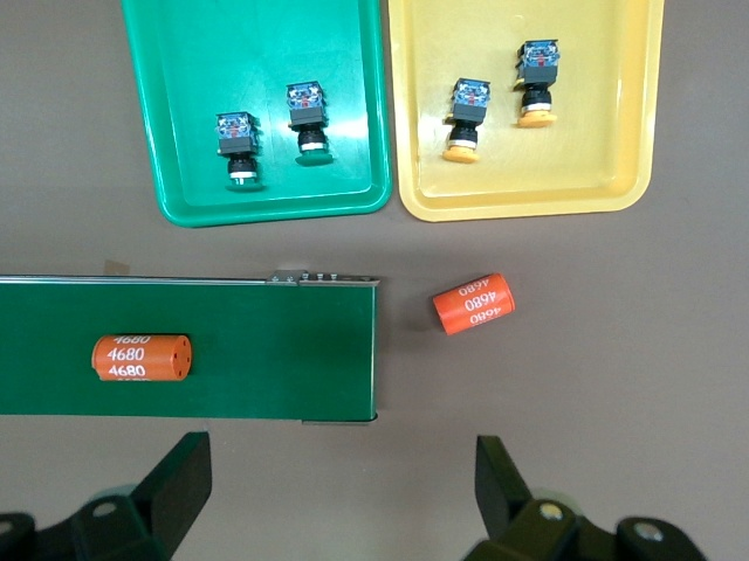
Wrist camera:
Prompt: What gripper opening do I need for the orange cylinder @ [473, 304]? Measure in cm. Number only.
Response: 5

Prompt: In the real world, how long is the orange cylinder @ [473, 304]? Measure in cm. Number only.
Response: 8

